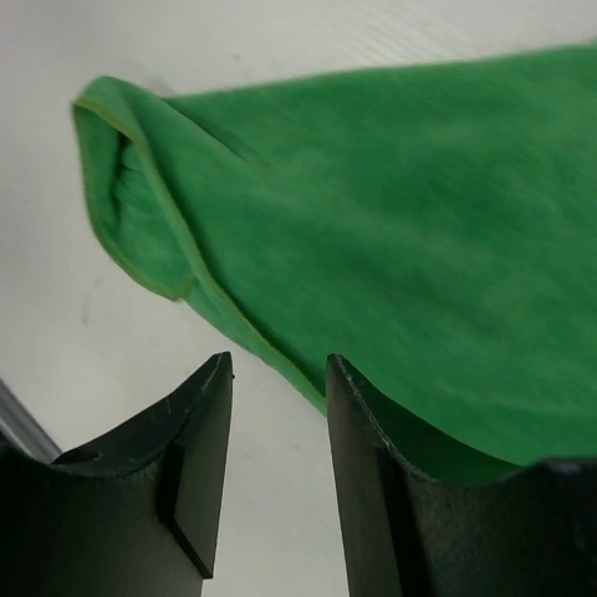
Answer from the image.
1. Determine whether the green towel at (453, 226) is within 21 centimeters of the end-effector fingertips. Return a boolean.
True
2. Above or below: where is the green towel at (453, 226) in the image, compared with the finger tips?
Above
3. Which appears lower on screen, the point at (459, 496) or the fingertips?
The point at (459, 496)
